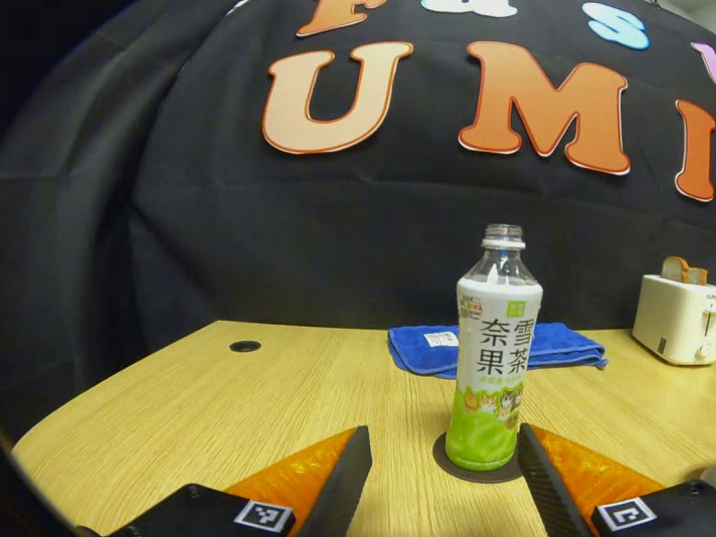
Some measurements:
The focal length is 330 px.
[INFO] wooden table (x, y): (200, 410)
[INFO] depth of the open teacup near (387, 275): Open teacup not visible.
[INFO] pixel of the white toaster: (680, 320)
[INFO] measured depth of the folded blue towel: 41.1 centimetres.
